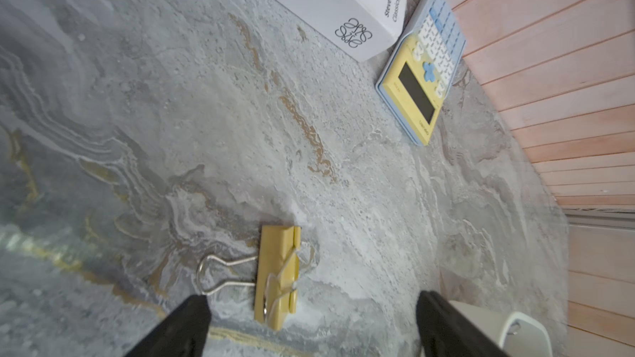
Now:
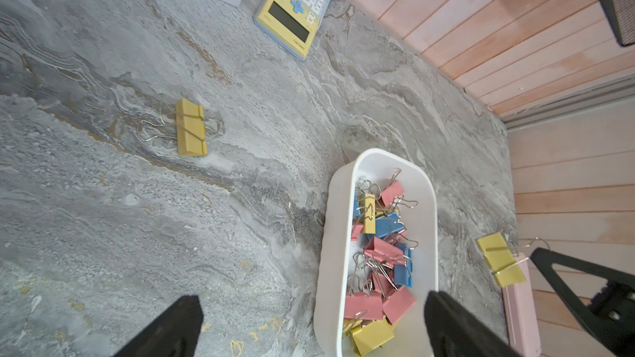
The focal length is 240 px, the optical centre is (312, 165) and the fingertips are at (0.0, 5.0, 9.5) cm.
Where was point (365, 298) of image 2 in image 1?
out of view
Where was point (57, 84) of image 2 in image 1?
[73, 193]
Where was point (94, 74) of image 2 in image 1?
[145, 170]
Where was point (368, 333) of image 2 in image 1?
out of view
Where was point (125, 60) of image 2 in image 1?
[200, 144]
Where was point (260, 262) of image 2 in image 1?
out of view
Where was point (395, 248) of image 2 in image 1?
out of view
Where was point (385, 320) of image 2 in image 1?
out of view
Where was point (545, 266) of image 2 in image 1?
out of view
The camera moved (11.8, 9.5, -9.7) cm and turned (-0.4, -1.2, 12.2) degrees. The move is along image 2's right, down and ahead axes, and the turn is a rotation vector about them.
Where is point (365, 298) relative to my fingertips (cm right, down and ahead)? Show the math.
Match in image 1: out of view, so can't triangulate
Depth ≈ 28.3 cm
Right of the camera ≈ 6.2 cm
Down from the camera ≈ 14.6 cm
Offset = (right, down, depth) - fingertips = (6.2, 14.6, 28.3) - (0.0, 5.0, 9.5) = (6.2, 9.6, 18.8) cm
Between the fingers? no
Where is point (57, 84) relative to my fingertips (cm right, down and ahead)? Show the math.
Match in image 1: (73, 193)
Lens distortion: small
Without the rotation = (73, 193) rotated by (0.4, 1.2, -12.2) degrees = (94, 239)
Disparity in y = 239 - 84 = 155 px
Pixels from centre = 239 - 165 = 74 px
Depth = (focal length × move down - pixels from centre × move ahead) / disparity = (240 × 9.5 - 74 × (-9.7)) / 155 = (2280 - (-717.8)) / 155 = 2997.8 / 155 = 19.3 cm
Right of the camera ≈ -20.6 cm
Down from the camera ≈ -6.2 cm
Offset = (right, down, depth) - fingertips = (-20.6, -6.2, 19.3) - (0.0, 5.0, 9.5) = (-20.6, -11.2, 9.8) cm
Between the fingers? no
